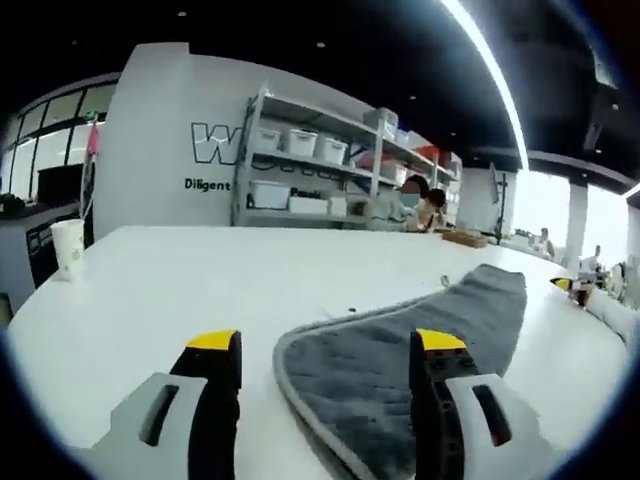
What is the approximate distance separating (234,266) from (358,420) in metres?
0.332

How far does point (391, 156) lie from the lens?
3454 millimetres

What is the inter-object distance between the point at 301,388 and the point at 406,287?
0.951 ft

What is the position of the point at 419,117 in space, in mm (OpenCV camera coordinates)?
(1789, -2328, 3221)

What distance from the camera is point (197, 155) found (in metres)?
1.882

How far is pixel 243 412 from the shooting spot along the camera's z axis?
9.6 cm

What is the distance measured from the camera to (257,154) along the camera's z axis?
1790 millimetres

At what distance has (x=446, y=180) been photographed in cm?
438.2

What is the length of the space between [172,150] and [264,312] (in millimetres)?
2380

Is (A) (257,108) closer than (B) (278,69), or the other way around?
(A) (257,108)

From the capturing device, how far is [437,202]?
2.191 meters

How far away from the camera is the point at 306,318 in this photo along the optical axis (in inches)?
9.15

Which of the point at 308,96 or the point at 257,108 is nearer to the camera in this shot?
the point at 257,108

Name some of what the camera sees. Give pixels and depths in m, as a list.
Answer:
- white bench (150, 290): 0.210 m
- grey towel (400, 350): 0.175 m

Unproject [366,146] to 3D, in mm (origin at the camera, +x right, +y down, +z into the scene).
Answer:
(656, -1480, 3052)

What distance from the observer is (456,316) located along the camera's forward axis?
24.1 cm

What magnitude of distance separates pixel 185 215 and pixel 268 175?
108.9cm

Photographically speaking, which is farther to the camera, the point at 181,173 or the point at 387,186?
the point at 387,186
